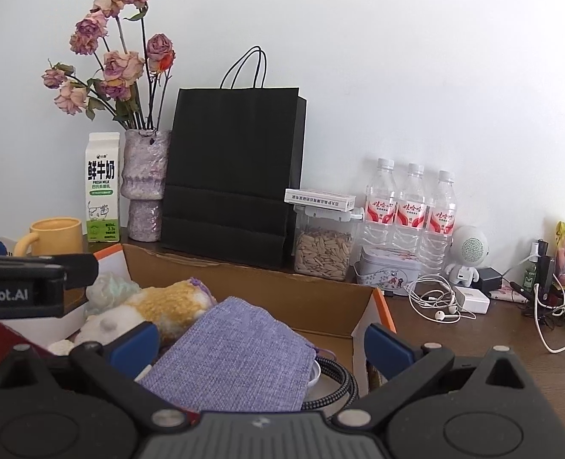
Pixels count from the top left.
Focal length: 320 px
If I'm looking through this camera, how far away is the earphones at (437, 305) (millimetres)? 468 mm.
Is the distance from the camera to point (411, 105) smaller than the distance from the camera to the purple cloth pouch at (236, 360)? No.
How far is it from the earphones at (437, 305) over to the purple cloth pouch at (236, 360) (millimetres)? 398 mm.
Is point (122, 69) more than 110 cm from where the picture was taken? No.
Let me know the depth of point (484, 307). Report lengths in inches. 17.8 in.
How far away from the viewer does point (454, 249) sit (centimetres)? 55.7 cm.
